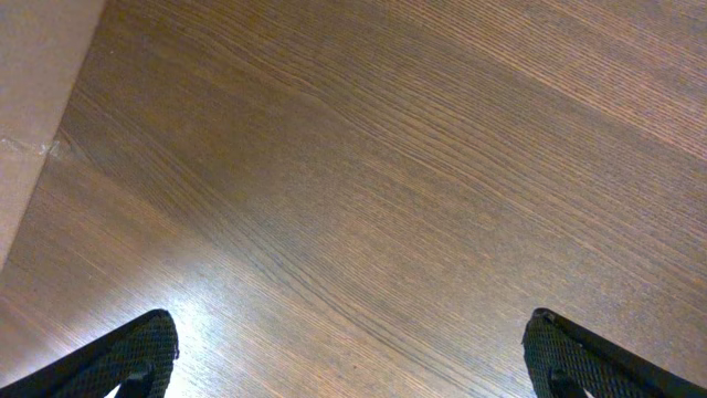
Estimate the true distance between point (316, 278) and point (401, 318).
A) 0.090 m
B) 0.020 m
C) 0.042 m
A)

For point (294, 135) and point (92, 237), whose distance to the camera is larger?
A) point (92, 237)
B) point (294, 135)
A)

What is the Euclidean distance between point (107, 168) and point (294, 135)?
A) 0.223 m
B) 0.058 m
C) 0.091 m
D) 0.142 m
A)

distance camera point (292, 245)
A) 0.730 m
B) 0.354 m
B)

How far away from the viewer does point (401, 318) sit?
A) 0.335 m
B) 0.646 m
A)

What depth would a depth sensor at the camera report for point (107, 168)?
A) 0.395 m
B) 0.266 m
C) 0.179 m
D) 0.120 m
A)

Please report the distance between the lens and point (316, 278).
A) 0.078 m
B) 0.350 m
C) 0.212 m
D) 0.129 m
B)

